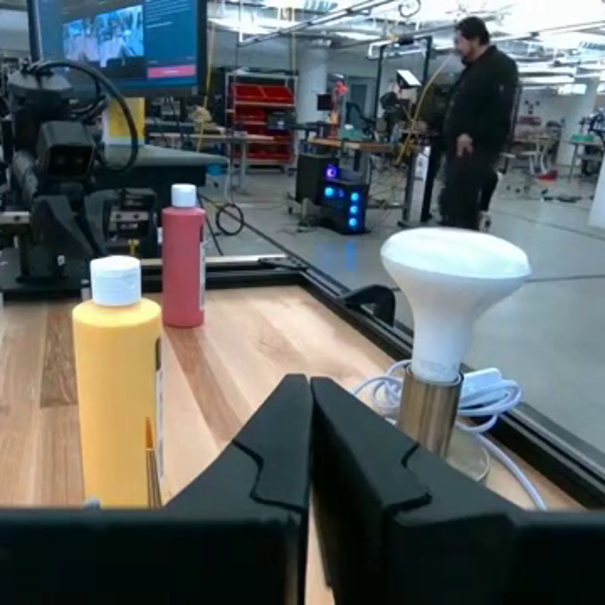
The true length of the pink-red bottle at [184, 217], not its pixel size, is 16.4 cm.
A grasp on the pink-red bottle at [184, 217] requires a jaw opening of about 4.8 cm.
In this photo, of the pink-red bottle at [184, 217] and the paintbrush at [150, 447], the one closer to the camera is the paintbrush.
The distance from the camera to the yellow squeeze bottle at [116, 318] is 29.6 cm.
